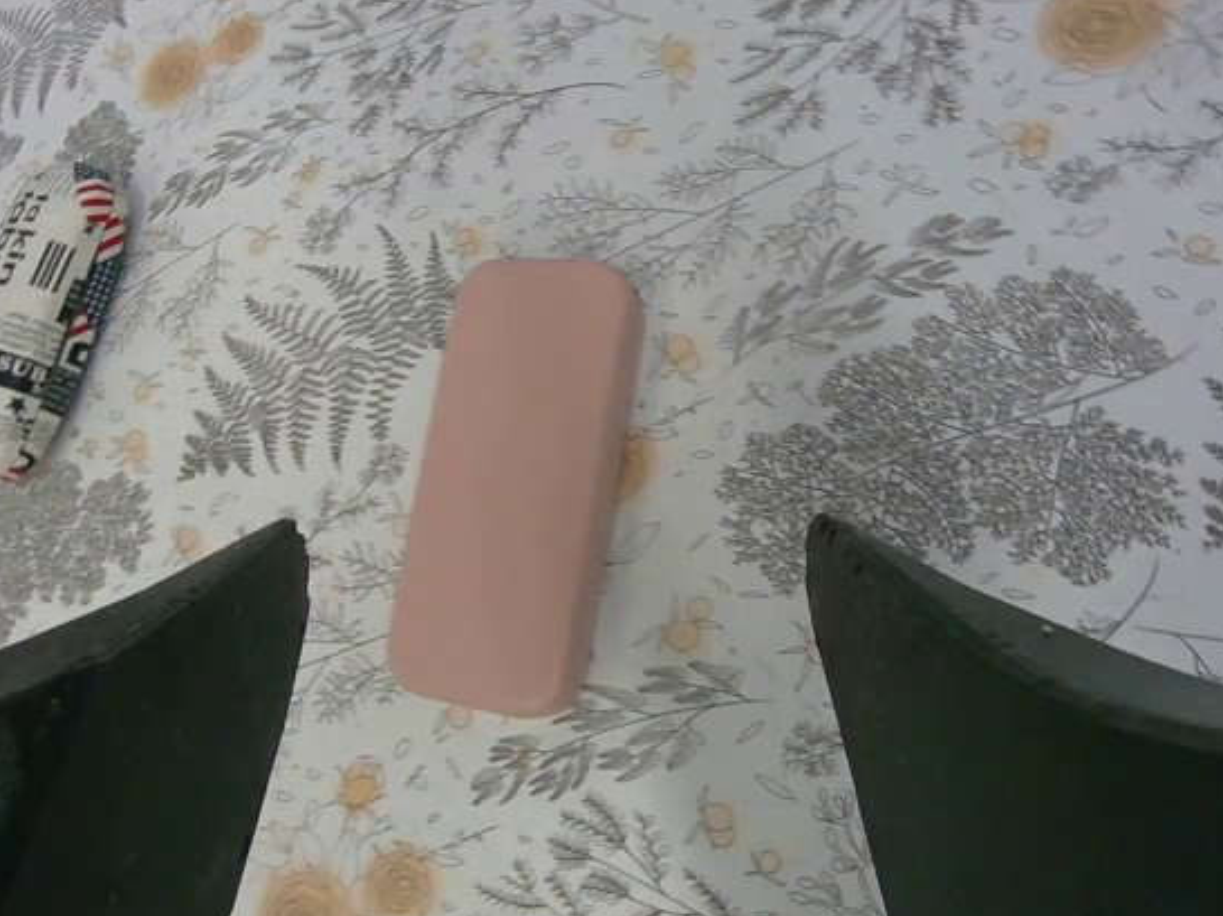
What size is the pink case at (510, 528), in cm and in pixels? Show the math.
Actual size ~ 16.2 cm
Edges: (478, 709), (558, 259)
Size in pixels = sqrt((558 - 478)**2 + (709 - 259)**2) = 457 px
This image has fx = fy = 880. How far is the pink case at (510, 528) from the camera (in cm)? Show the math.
Distance from the camera = focal length * actual size / size in pixels = 880 * 16.2 / 457 = 31.2 cm
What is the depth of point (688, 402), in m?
0.328
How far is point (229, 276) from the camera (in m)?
0.412
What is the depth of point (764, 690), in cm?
29.5
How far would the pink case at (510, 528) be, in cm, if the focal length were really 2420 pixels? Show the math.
Distance from the camera = focal length * actual size / size in pixels = 2420 * 16.2 / 457 = 85.8 cm
